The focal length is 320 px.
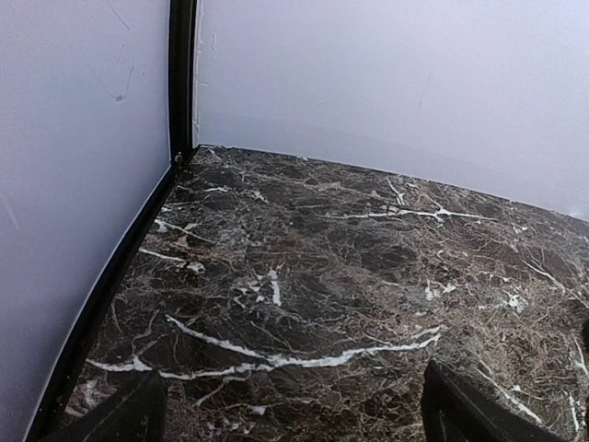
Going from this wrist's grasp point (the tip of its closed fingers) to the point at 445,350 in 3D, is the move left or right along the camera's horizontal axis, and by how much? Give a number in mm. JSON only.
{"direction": "right", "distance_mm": 132}

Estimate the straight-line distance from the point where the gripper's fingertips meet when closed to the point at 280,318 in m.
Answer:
0.149

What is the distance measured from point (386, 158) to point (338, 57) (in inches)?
7.06

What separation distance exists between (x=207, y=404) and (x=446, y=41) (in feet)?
1.653

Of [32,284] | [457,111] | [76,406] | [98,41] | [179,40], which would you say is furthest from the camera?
[457,111]

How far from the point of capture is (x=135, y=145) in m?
0.344

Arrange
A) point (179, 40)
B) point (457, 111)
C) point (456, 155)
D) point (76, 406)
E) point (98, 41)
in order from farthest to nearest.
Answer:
point (456, 155) → point (457, 111) → point (179, 40) → point (98, 41) → point (76, 406)

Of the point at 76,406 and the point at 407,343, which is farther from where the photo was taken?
the point at 407,343

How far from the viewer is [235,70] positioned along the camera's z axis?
41.4cm

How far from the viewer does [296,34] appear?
0.378m

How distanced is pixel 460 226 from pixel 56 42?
475 mm

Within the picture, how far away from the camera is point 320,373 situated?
206 mm

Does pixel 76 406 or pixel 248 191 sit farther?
pixel 248 191

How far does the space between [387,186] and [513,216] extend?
237 millimetres

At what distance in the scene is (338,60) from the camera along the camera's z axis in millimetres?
396

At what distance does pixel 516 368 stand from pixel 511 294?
4.02 inches

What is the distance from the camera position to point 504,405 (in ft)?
0.611

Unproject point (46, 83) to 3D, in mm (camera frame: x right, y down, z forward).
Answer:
(-173, -100, 166)

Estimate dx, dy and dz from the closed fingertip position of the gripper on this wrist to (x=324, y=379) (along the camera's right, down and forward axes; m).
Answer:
(0.024, 0.056, 0.110)

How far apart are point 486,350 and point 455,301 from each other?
0.060 m

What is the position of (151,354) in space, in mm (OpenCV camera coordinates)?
(-96, 94, 197)

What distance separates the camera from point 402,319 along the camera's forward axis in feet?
0.825

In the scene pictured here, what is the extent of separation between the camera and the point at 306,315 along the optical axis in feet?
0.807

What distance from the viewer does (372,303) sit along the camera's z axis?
0.864 feet

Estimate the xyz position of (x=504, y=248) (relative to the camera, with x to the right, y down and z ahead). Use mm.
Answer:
(294, 35, 356)

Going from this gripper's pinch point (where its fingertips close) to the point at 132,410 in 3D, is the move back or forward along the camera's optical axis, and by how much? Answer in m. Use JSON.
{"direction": "back", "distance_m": 0.022}

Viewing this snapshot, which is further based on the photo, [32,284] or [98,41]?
[98,41]
